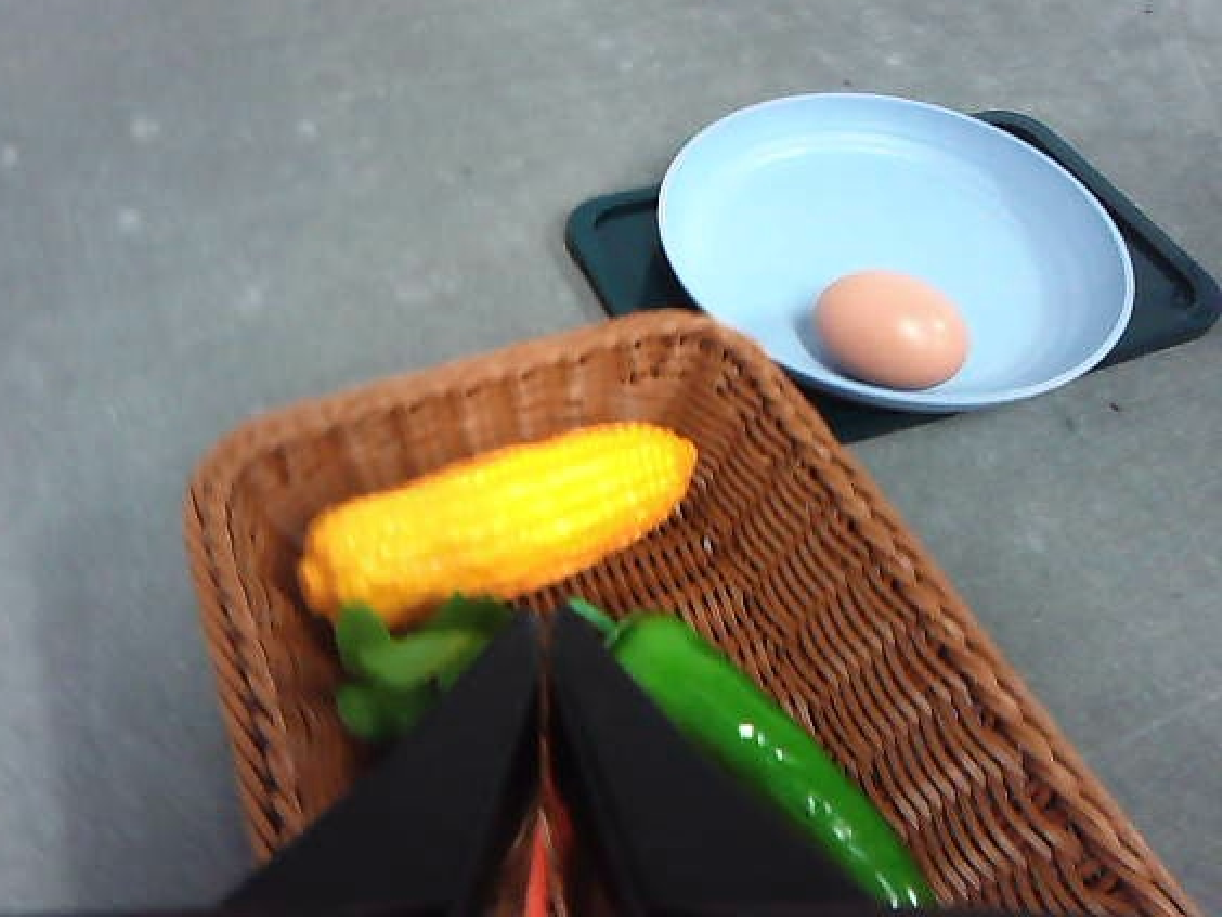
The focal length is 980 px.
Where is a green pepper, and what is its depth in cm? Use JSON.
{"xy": [746, 733], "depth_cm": 27.7}
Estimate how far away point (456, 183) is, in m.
0.49
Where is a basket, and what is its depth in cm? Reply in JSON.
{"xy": [822, 551], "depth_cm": 31.4}
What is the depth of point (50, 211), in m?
0.47
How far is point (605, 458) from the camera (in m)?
0.32
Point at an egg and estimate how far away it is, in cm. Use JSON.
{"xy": [891, 330], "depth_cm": 38.3}
